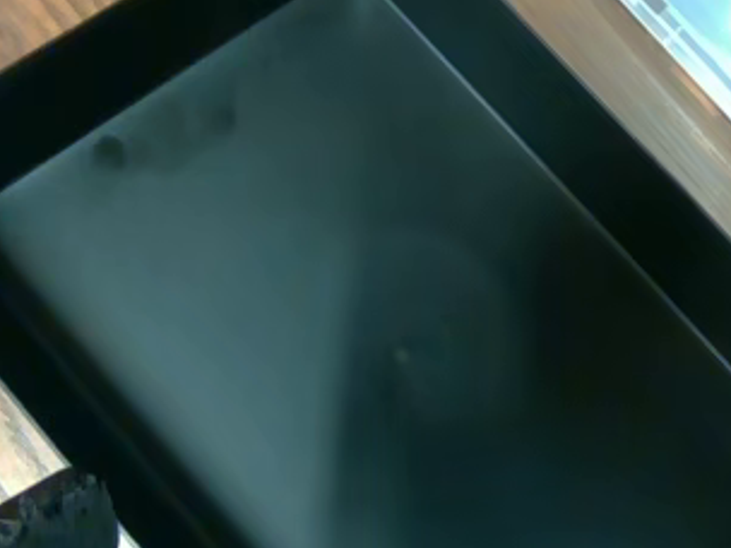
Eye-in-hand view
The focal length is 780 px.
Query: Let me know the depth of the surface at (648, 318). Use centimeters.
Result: 27
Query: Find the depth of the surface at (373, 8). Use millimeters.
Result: 286
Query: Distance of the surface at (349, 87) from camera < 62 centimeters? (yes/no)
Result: yes
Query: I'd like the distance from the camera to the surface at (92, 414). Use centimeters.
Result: 24
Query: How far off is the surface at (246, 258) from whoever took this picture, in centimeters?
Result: 26
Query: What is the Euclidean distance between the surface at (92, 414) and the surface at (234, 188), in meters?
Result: 0.08
